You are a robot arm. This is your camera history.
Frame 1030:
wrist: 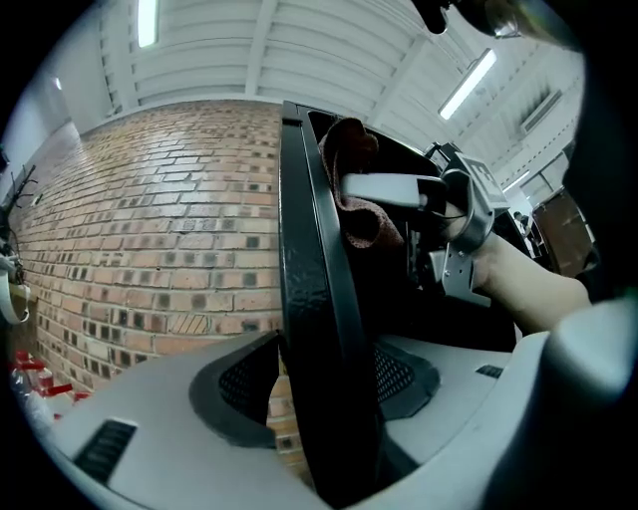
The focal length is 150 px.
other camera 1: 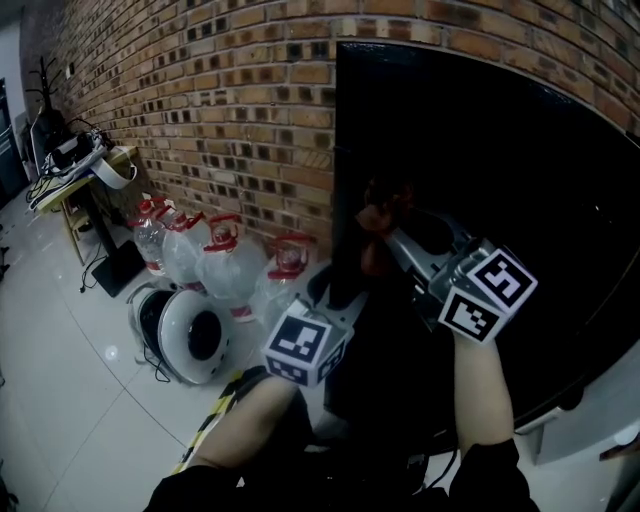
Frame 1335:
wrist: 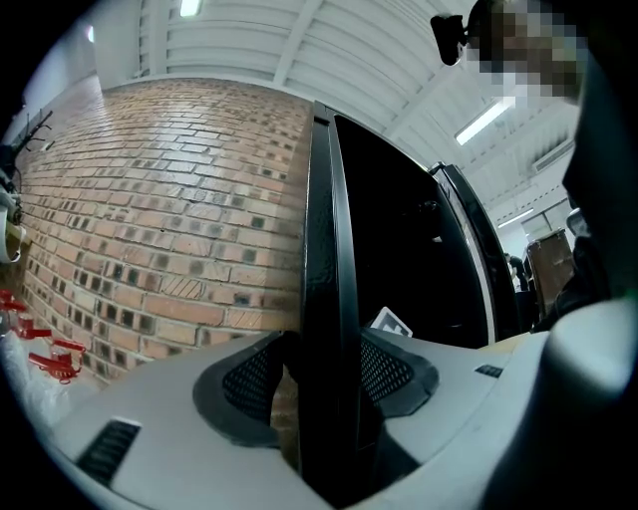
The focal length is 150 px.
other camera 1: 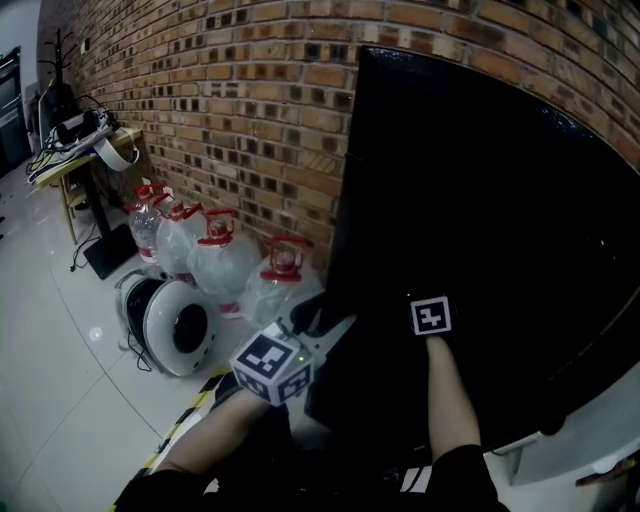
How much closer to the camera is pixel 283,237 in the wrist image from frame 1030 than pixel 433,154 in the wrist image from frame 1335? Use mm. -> 1697
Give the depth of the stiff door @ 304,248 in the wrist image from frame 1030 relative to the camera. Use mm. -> 97
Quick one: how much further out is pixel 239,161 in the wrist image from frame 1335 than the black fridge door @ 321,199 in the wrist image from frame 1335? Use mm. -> 396
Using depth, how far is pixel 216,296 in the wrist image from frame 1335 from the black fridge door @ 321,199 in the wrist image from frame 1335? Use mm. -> 385
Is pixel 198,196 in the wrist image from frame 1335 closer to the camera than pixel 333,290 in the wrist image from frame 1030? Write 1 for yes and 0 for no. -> 0
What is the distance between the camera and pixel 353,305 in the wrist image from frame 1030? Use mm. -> 91
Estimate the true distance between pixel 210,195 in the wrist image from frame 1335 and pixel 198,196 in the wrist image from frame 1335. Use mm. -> 40
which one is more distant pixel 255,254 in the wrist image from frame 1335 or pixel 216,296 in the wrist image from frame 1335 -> pixel 255,254 in the wrist image from frame 1335
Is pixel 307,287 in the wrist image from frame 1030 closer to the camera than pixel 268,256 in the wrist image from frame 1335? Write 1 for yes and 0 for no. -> 1
